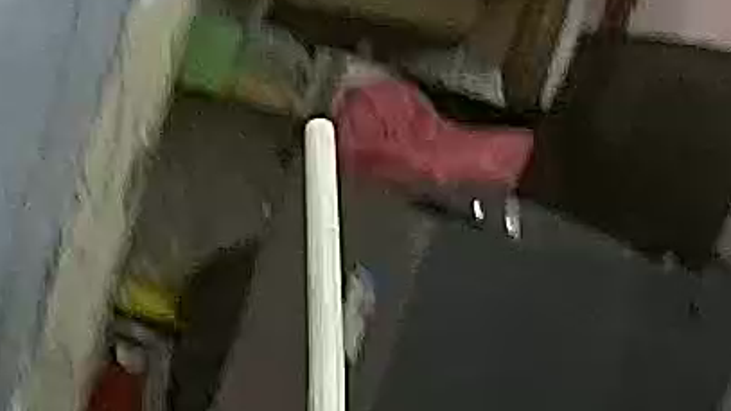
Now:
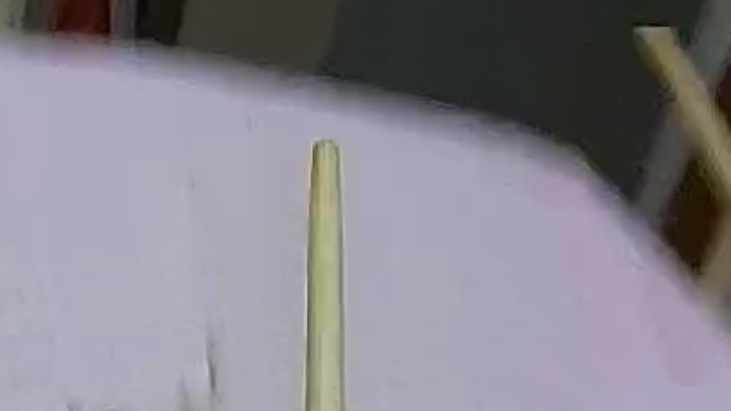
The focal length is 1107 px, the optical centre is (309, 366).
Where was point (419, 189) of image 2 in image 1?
out of view
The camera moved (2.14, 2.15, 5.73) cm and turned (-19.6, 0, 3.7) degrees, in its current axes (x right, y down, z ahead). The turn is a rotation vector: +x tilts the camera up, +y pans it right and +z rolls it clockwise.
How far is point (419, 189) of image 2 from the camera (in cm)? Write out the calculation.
Same point in image 1: out of view, so can't triangulate
Depth by eye ≈ 45.3 cm
